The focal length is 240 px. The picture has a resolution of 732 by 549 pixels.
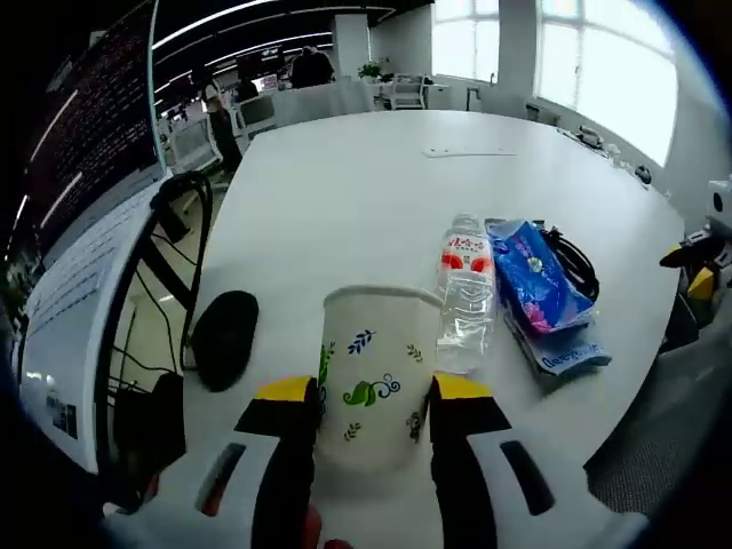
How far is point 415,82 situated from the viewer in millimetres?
2501

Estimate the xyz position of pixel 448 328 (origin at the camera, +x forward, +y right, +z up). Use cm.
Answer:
(17.3, 5.7, -4.3)

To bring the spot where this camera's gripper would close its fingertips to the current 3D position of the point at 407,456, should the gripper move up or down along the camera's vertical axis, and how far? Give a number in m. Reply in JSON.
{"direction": "down", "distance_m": 0.028}

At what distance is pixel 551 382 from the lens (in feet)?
0.515

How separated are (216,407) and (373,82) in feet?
12.298

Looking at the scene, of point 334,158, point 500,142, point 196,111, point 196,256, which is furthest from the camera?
point 196,111

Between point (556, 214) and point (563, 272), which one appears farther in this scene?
point (556, 214)

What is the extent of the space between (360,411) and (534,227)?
25.2 cm

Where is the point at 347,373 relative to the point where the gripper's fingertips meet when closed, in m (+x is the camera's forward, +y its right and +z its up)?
(-0.034, -0.008, 0.010)

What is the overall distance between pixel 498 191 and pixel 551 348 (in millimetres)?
304

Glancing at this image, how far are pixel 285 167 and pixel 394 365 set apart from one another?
20.40 inches

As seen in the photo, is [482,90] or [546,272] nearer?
[546,272]

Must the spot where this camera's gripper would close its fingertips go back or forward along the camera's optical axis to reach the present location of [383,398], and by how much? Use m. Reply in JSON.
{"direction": "back", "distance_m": 0.040}

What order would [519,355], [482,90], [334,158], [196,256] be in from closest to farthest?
[519,355]
[334,158]
[482,90]
[196,256]

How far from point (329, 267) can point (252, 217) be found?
186mm

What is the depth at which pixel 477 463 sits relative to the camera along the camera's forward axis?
0.047m

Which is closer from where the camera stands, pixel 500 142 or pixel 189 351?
pixel 189 351

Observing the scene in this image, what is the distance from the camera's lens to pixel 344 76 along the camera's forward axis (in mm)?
3847

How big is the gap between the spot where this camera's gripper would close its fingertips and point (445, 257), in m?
0.119

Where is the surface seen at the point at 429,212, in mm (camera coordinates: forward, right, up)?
(330, 80, 85)

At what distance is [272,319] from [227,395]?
0.089m

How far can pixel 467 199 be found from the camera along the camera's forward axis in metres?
0.353

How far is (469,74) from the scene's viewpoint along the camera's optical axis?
2559 mm

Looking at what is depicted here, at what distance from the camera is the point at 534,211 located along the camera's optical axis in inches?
13.21

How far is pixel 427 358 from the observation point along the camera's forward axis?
9.7 centimetres

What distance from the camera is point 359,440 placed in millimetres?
78

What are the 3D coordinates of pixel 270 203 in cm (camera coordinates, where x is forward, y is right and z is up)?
(37.3, -17.5, 11.7)
